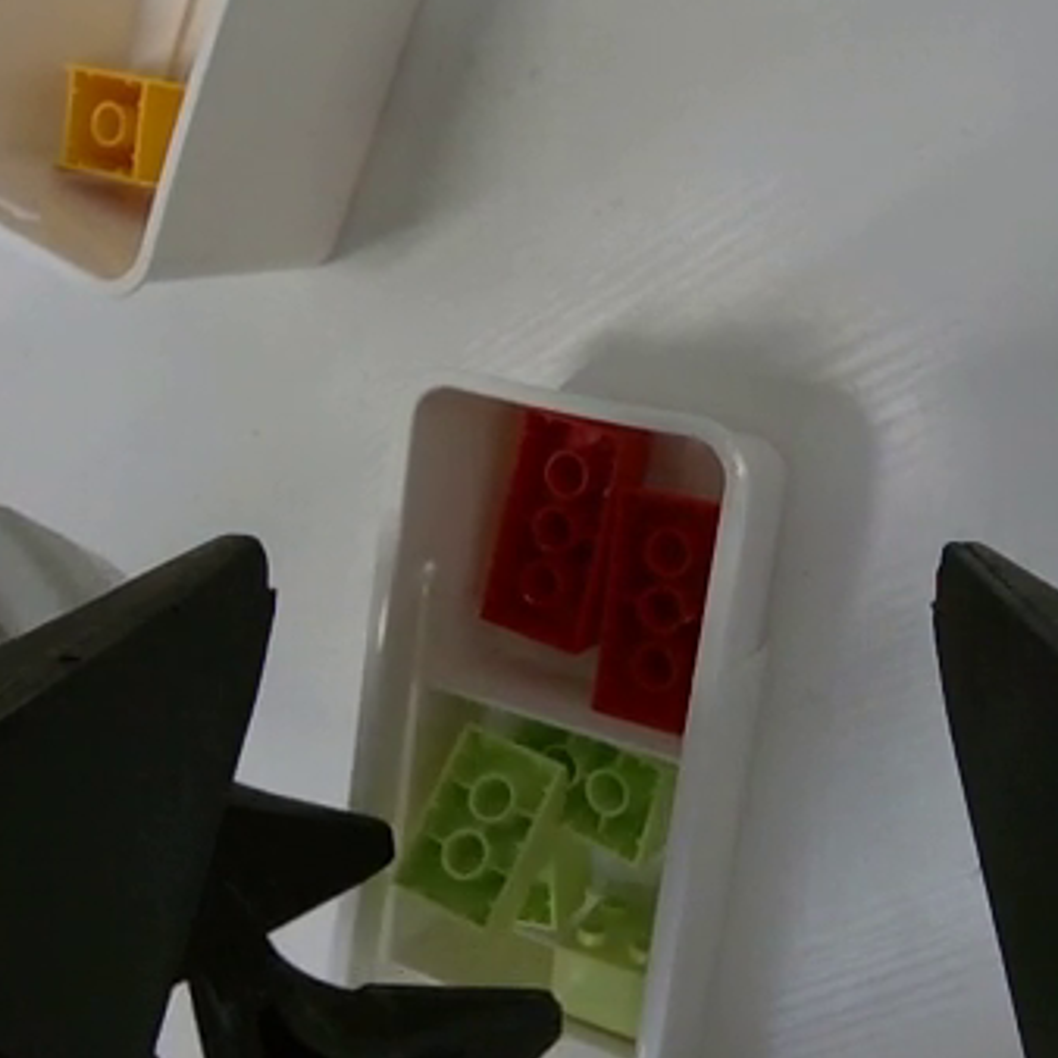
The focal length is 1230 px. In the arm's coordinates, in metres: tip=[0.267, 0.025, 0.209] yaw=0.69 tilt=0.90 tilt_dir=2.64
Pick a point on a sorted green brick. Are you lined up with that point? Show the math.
Sorted green brick: pixel (474, 856)
Going straight down, the gripper lands at: (939, 450)
Gap right in the picture ≈ -0.123 m
Gap up in the picture ≈ -0.119 m
Picture right, in the arm's axes = (cos(yaw), sin(yaw)) = (cos(0.69), sin(0.69)) = (0.771, 0.637)
Picture up, in the arm's axes = (-sin(yaw), cos(yaw)) = (-0.637, 0.771)
Move = gap right · picture right + gap up · picture up = -0.123 · (0.771, 0.637) + (-0.119) · (-0.637, 0.771) = (-0.019, -0.170) m
New position = tip + move = (0.267, 0.025) + (-0.019, -0.170) = (0.248, -0.145) m
Length of the move = √((-0.019)² + (-0.170)²) = 0.171 m
Lined up (within 0.02 m)? 0.171 ≥ 0.02, so no
